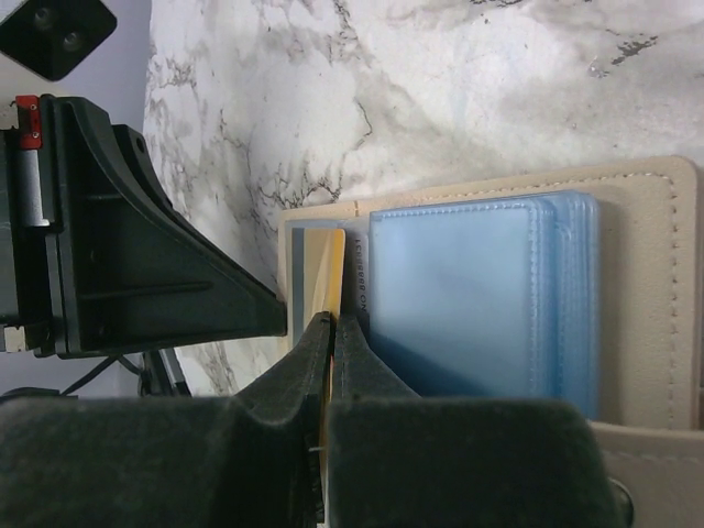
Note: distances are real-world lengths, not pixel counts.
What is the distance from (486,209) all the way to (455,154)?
32 mm

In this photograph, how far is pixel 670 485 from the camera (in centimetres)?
7.4

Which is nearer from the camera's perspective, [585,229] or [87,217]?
[585,229]

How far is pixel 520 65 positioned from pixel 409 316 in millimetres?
69

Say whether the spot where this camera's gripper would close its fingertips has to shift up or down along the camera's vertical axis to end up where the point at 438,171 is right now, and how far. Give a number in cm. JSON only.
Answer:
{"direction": "up", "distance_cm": 4.8}

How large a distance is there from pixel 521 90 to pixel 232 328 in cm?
13.8

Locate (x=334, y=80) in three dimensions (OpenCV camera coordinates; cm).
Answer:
(-0.8, -7.4, 17.0)

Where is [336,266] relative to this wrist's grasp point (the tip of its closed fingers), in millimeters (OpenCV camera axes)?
(-1, -20, 3)

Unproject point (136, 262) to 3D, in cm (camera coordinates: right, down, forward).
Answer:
(-8.9, -0.2, 17.4)

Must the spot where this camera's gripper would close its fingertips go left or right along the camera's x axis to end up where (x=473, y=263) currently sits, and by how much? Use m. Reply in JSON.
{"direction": "right", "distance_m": 0.033}

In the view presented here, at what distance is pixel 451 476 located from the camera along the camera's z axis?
1.16 inches

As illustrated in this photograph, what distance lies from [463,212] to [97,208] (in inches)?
5.76

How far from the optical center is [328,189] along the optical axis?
6.91 inches

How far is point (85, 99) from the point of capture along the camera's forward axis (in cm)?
16.3

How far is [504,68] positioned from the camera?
0.356 feet

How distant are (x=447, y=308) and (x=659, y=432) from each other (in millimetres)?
47

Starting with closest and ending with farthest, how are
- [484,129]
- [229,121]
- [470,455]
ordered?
[470,455] < [484,129] < [229,121]

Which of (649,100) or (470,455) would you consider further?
(649,100)

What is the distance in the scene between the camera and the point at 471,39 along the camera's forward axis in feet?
0.382

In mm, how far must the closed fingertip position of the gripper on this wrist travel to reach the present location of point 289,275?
49

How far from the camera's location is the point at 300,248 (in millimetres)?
182

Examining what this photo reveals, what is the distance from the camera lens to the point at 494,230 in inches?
3.70

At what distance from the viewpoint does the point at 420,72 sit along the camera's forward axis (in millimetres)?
132

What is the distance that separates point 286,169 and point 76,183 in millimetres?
86

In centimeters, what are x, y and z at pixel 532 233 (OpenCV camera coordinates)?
(3.6, -0.7, 8.7)

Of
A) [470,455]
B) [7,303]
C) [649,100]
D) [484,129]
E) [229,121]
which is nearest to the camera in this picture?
[470,455]

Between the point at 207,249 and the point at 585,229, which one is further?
the point at 207,249
